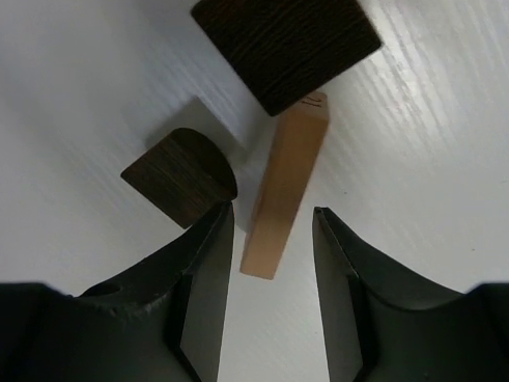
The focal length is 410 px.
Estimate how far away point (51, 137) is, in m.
0.168
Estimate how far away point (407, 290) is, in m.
0.072
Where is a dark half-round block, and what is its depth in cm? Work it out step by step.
Position in the image: (181, 175)
Edge pixels: (154, 205), (220, 150)
Size in the image = sqrt((220 - 154)**2 + (205 - 150)**2) = 86 px
Real size ~ 3.3 cm
Distance from the camera = focal length * real size / size in the image = 410 * 3.3 / 86 = 15.7 cm
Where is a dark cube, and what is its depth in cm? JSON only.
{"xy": [286, 17], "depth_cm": 8.3}
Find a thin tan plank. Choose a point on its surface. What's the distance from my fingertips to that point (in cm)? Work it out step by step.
Where the fingertips would meet: at (269, 215), depth ~ 14.9 cm
Thin tan plank: at (288, 173), depth ~ 14.1 cm
Forward = object depth - fingertip depth = 14.1 - 14.9 = -0.8 cm
Right of the fingertips ~ 0.7 cm
Down from the fingertips ~ -1.5 cm
Total distance = sqrt(forward**2 + right**2 + down**2) = sqrt((-0.8)**2 + 0.7**2 + (-1.5)**2) = 1.8 cm
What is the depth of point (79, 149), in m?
0.170
